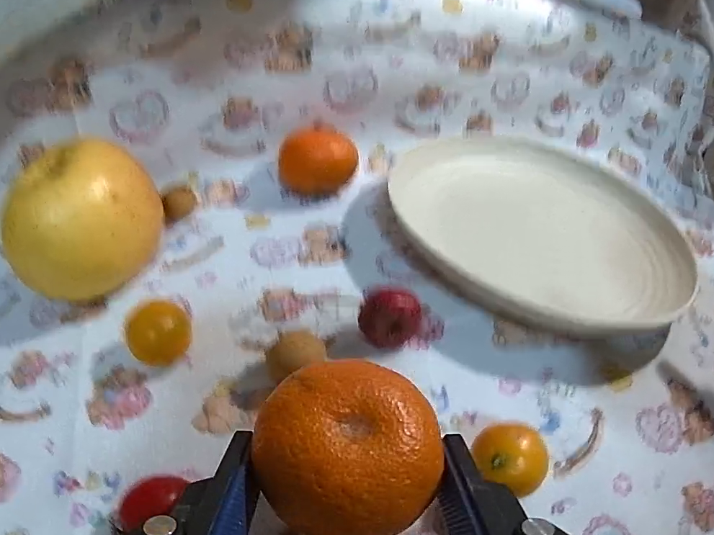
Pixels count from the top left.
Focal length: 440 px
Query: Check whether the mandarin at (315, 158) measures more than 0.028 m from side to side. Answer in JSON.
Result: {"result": true}
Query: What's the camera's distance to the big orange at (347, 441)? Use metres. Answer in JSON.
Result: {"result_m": 0.097}
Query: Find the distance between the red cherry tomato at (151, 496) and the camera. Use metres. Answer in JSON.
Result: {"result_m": 0.122}
